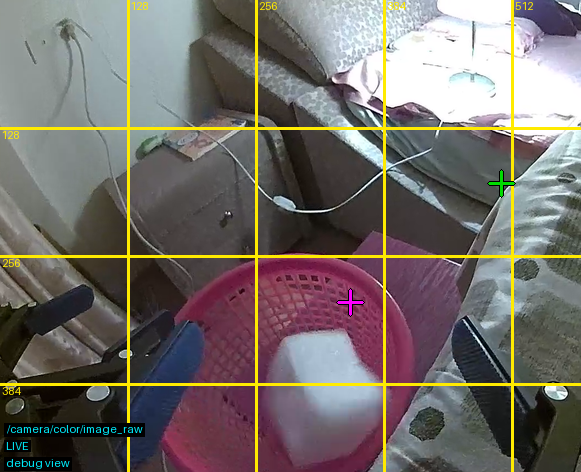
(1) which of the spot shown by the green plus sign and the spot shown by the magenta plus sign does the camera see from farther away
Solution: Of the two, the spot shown by the green plus sign and the spot shown by the magenta plus sign, the farther is the spot shown by the green plus sign.
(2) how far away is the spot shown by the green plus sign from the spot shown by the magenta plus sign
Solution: The actual distance between the spot shown by the magenta plus sign and the spot shown by the green plus sign is close to 0.483m.
